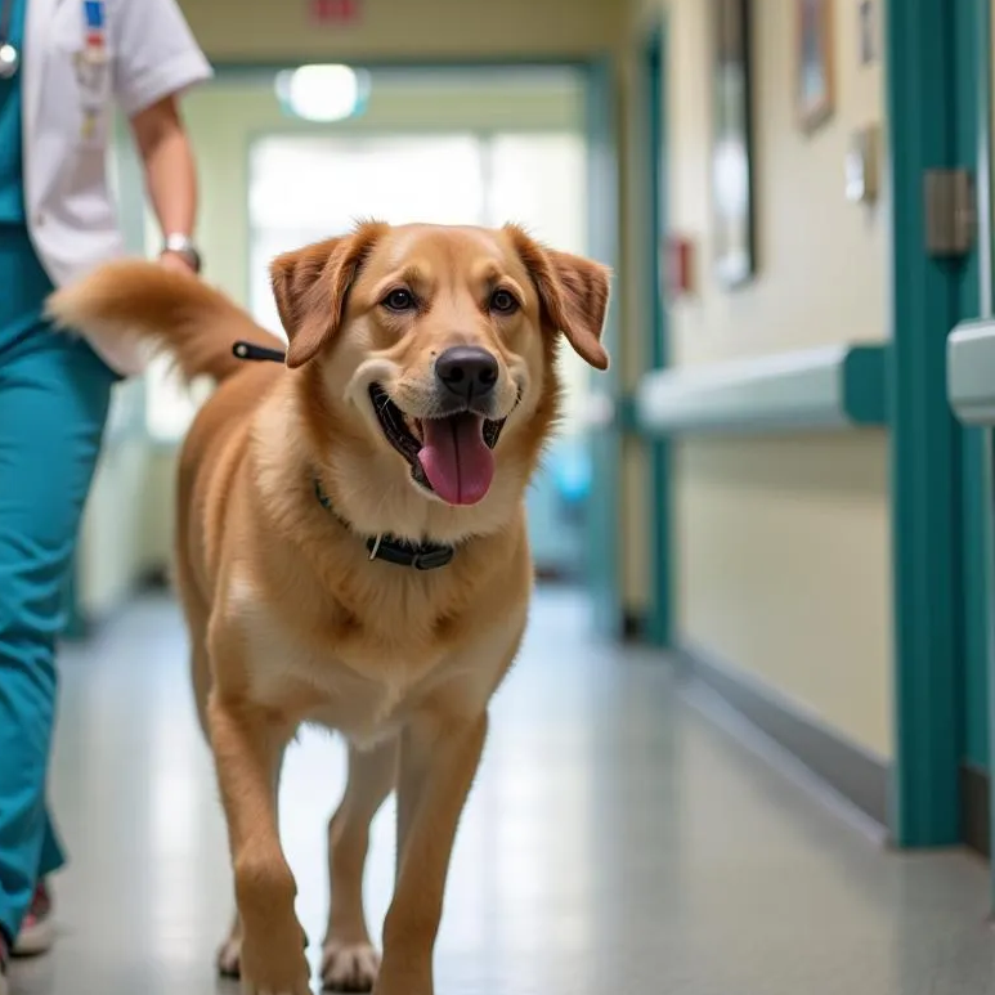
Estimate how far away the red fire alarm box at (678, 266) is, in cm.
628.9
